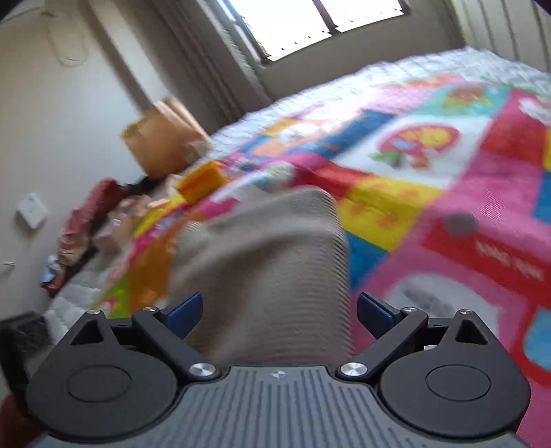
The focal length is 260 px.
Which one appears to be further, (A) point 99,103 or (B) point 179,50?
(B) point 179,50

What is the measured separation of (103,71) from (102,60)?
0.372 feet

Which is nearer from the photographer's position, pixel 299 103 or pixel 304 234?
pixel 304 234

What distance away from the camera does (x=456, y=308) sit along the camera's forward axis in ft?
0.44

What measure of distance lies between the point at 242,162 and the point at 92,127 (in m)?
1.36

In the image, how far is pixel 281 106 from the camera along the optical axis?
112.8 cm

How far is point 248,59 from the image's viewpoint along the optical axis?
6.118 ft

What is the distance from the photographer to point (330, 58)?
167.7 cm

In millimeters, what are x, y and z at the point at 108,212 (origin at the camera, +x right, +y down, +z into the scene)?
(-794, -99, 1016)

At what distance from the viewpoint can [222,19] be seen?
163.5 cm

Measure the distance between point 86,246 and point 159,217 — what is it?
0.56 m

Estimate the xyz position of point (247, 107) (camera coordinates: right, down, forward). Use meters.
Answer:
(-0.266, -1.119, 2.081)

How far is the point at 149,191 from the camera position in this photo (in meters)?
1.13

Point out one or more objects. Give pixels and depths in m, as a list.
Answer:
- paper bag (162, 141): 0.983 m
- tub (201, 181): 0.553 m
- garment (269, 258): 0.164 m

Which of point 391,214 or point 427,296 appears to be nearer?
point 427,296

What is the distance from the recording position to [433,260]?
170 millimetres

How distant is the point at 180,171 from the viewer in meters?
1.09

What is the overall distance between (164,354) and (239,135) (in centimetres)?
105.5
